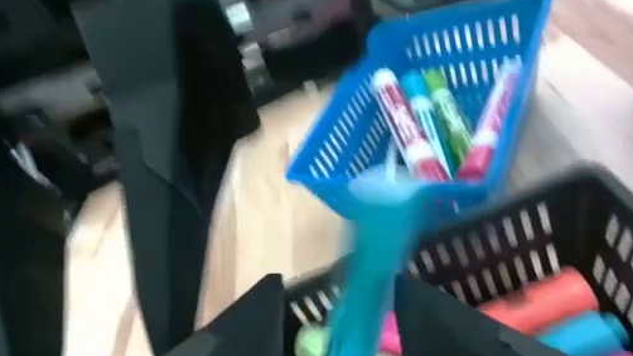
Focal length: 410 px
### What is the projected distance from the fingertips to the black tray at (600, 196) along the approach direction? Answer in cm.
4.3 cm

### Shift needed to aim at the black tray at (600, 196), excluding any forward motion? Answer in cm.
Right 9.7 cm / up 1.2 cm

